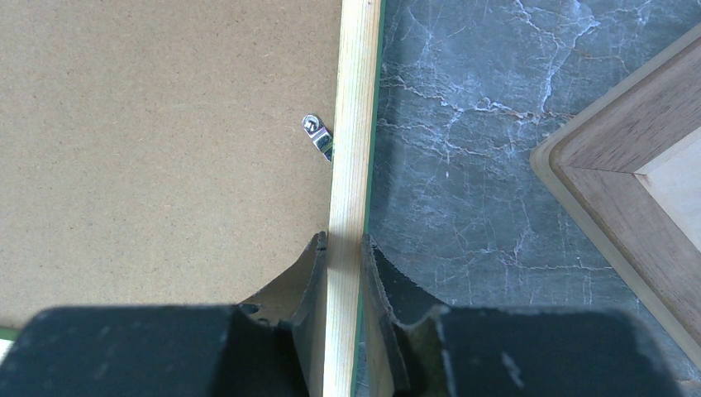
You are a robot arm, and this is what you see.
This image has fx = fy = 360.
closer to viewer pixel (355, 315) vs pixel (162, 284) = pixel (355, 315)
pixel (441, 139) z distance from camera (inches) = 6.1
pixel (138, 198) depth (from camera) (inches) = 6.7
viewer distance to pixel (568, 263) (inches) = 6.0
depth reading for pixel (488, 220) (inches) = 6.1
